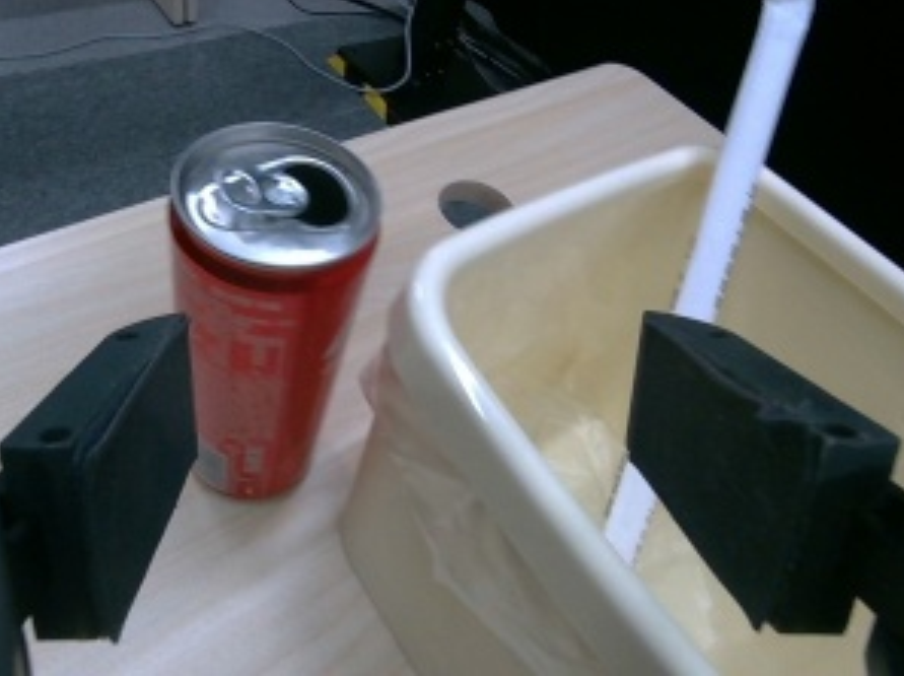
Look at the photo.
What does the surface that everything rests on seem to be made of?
Wood or wood-effect board
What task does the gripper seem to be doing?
Probably clearing away rubbish
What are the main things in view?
Red can, cream bin with clear liner, white strip, table, black gripper jaws, cables
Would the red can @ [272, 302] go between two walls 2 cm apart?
No
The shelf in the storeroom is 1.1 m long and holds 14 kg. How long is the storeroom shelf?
1.1 m
